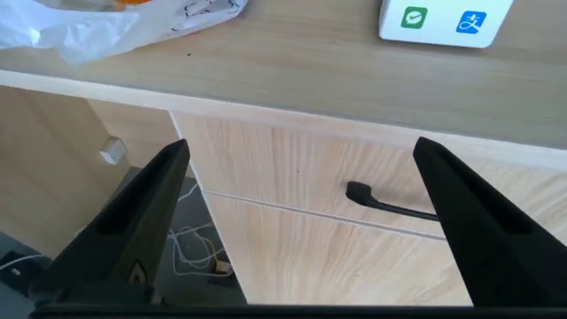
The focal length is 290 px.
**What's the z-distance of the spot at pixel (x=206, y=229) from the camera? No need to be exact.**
1162 mm

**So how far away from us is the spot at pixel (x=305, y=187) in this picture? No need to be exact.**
296 mm

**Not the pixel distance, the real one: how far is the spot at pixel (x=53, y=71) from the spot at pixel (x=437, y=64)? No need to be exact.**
352 mm

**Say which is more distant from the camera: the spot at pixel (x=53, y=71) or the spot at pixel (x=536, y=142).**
The spot at pixel (x=53, y=71)

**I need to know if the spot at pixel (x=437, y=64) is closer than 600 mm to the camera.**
Yes

